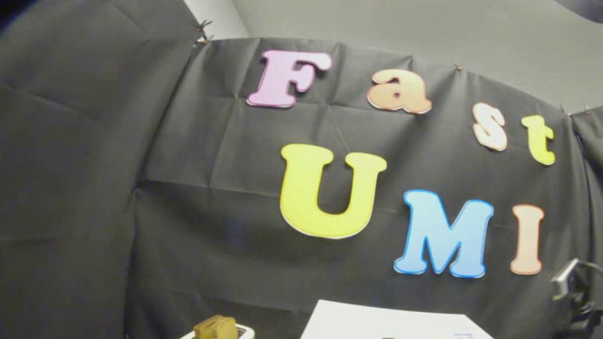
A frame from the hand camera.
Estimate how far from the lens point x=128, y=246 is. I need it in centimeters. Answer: Maybe 76.4 centimeters.
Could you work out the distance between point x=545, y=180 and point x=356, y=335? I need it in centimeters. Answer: I get 111.6 centimeters.
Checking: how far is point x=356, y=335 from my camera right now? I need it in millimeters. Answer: Roughly 415 millimeters.
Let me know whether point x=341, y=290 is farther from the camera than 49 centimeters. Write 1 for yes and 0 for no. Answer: 1
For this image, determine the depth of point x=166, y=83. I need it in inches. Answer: Roughly 38.4 inches from the viewpoint.
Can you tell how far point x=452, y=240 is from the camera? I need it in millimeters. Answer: Around 800 millimeters.
